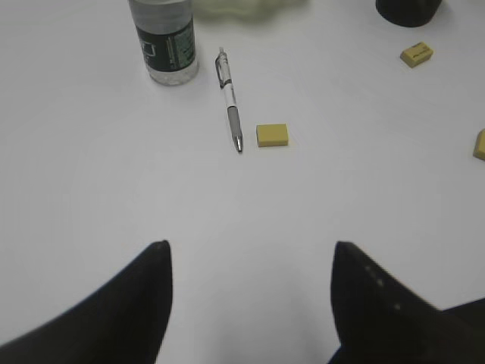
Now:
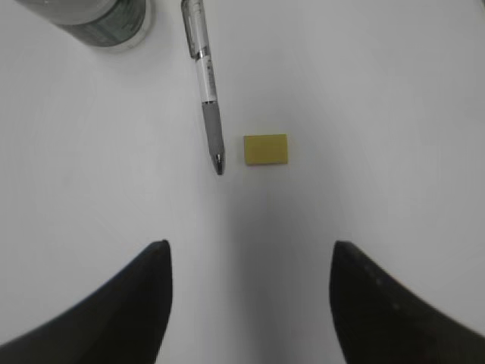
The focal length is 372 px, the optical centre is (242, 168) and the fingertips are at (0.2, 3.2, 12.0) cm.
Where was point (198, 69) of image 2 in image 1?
[225, 91]
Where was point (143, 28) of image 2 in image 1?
[190, 72]
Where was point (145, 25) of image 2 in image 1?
[192, 71]
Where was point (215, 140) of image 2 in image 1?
[236, 128]
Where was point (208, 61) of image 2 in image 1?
[231, 86]
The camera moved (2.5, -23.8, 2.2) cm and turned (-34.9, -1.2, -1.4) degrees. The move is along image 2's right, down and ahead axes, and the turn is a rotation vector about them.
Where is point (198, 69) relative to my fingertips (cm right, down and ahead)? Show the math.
In image 1: (225, 91)
Lens distortion: small
Without the rotation = (225, 91) rotated by (34.9, 1.2, 1.4) degrees = (234, -226)
Shift in y = -226 - 69 = -295 px
Pixels from centre = -226 - 168 = -394 px
Depth = (focal length * move down - pixels from centre * move ahead) / shift = (372 * (-23.8) - (-394) * 2.2) / (-295) = (-8853.6 - (-866.8)) / (-295) = -7986.8 / (-295) = 27.1 cm
Right of the camera = (x - centre x) * depth / focal length = (198 - 242) * 27.1 / 372 = -3.2 cm
Down from the camera = (y - centre y) * depth / focal length = (69 - 168) * 27.1 / 372 = -7.2 cm
From the fingertips = (right, down, depth) - fingertips = (-3.2, -7.2, 27.1) - (0.2, 3.2, 12.0) = (-3.4, -10.4, 15.1) cm
Would the fingertips close on that exact spot? no
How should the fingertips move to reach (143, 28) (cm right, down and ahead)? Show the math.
In image 1: (190, 72)
Lens distortion: small
Without the rotation = (190, 72) rotated by (34.9, 1.2, 1.4) degrees = (182, -267)
Shift in y = -267 - 28 = -295 px
Pixels from centre = -267 - 168 = -435 px
Depth = (focal length * move down - pixels from centre * move ahead) / shift = (372 * (-23.8) - (-435) * 2.2) / (-295) = (-8853.6 - (-957)) / (-295) = -7896.6 / (-295) = 26.8 cm
Right of the camera = (x - centre x) * depth / focal length = (143 - 242) * 26.8 / 372 = -7.1 cm
Down from the camera = (y - centre y) * depth / focal length = (28 - 168) * 26.8 / 372 = -10.1 cm
From the fingertips = (right, down, depth) - fingertips = (-7.1, -10.1, 26.8) - (0.2, 3.2, 12.0) = (-7.3, -13.3, 14.8) cm
Would the fingertips close on that exact spot? no
